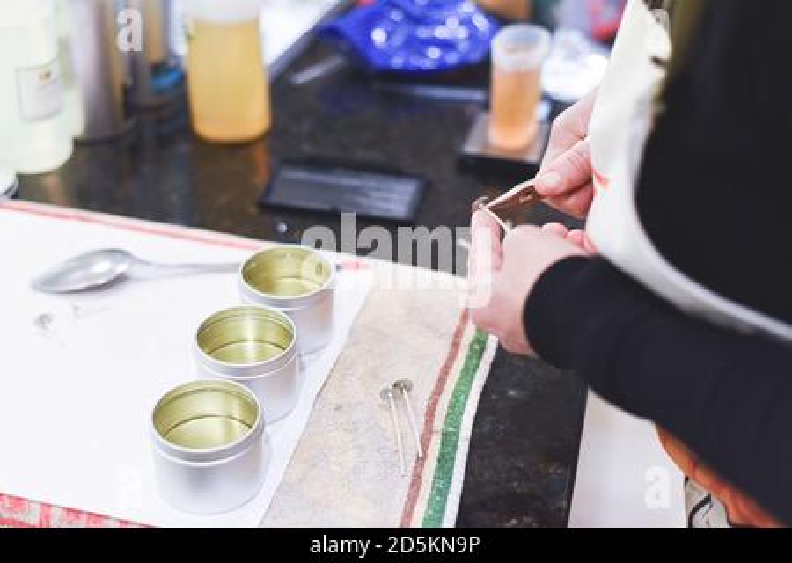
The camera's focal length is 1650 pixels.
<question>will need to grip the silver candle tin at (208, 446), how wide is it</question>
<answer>Somewhere near 2.6 inches.</answer>
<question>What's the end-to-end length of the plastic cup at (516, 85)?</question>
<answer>Around 4.0 inches long.</answer>
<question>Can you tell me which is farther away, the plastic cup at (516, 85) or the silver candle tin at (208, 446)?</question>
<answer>The plastic cup lies farther out.</answer>
